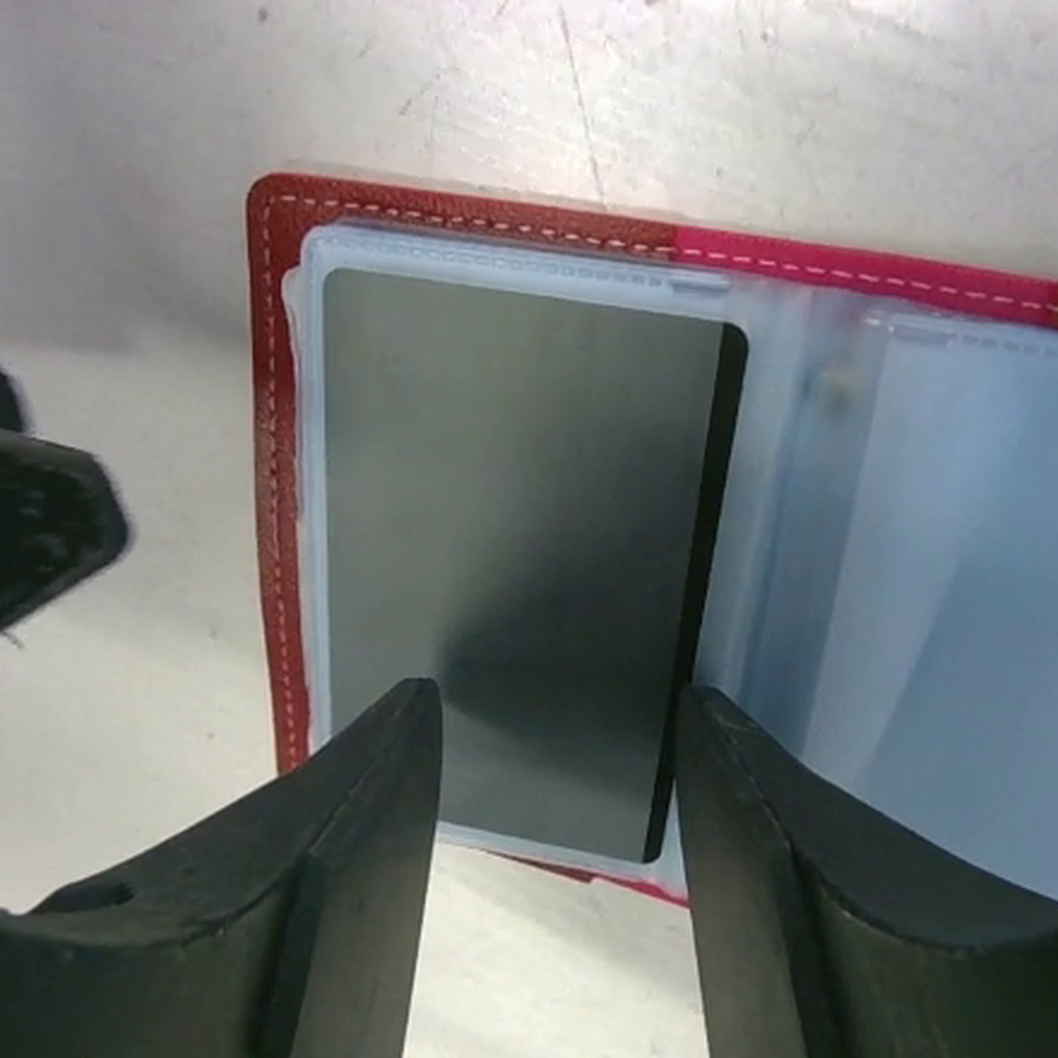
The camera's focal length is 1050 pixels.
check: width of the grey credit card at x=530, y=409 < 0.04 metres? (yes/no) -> No
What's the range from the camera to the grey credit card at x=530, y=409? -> 0.135 metres
